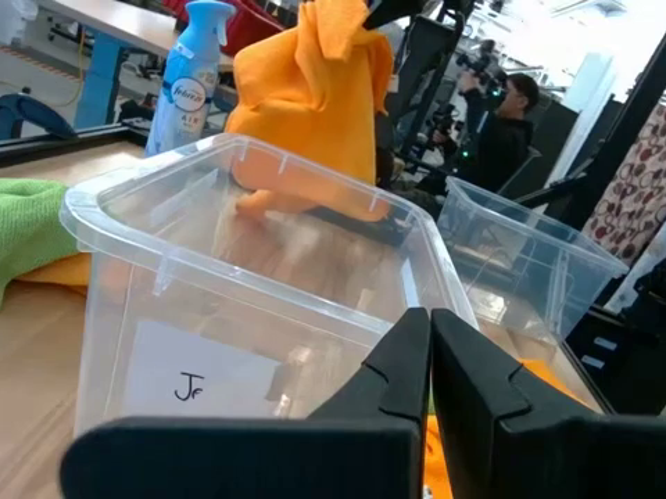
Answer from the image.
Operator: To slide the green towel at (7, 236) to the nearest side edge of the photo, which way should it move, right or left?
Robot: left
Operator: For someone behind the camera facing the same way, is the green towel at (7, 236) on their left-hand side?
Robot: yes
